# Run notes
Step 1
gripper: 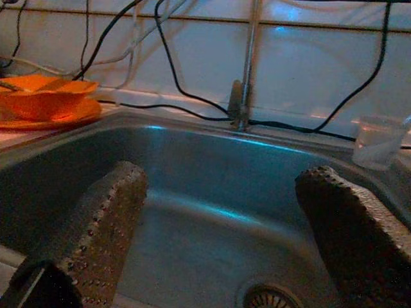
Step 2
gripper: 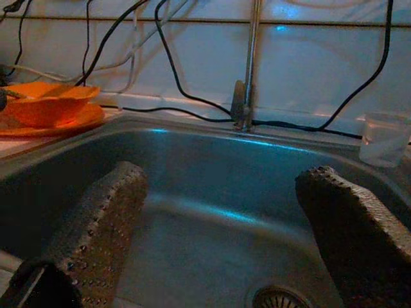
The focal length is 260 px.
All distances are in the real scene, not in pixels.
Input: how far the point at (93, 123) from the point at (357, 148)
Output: about 45.7 centimeters
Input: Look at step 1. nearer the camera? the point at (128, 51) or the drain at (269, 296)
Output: the drain at (269, 296)
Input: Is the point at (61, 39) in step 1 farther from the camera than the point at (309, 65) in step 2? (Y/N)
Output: Y
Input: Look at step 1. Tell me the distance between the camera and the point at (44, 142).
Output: about 37.7 centimeters
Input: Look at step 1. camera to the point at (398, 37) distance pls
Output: about 40.8 centimeters
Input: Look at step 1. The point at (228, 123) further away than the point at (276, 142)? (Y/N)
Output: Y
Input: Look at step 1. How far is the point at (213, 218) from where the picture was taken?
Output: about 48.9 centimeters
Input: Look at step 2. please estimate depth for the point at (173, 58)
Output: about 53.4 centimeters
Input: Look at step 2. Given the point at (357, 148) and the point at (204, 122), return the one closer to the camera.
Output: the point at (357, 148)
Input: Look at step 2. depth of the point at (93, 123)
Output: about 46.8 centimeters
